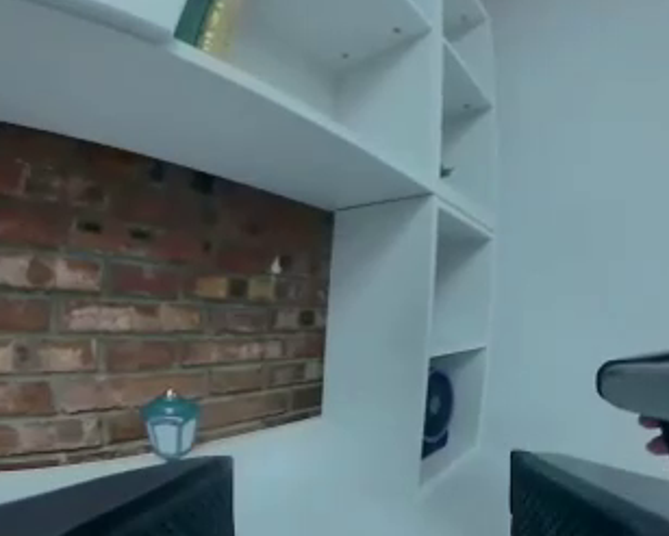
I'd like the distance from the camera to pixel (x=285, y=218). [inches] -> Depth: 28.6 inches.
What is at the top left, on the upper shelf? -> It looks like a book with a green and gold spine.
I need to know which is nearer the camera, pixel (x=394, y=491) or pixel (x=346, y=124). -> The nearer one is pixel (x=394, y=491).
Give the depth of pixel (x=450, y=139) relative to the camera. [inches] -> Around 32.3 inches.
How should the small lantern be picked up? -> Grip it gently around its body and lift it straight up, keeping clear of the brick wall behind it.
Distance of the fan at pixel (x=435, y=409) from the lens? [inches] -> Approximately 24.4 inches.
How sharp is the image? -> Slightly soft and blurry
